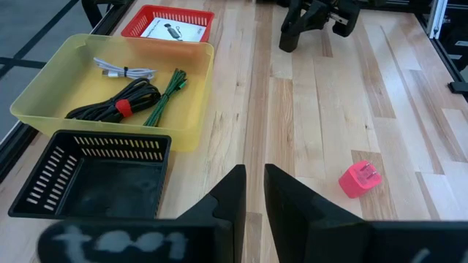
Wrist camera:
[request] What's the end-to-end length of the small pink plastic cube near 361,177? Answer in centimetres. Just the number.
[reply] 4.9
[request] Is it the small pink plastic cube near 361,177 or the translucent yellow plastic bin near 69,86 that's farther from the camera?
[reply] translucent yellow plastic bin
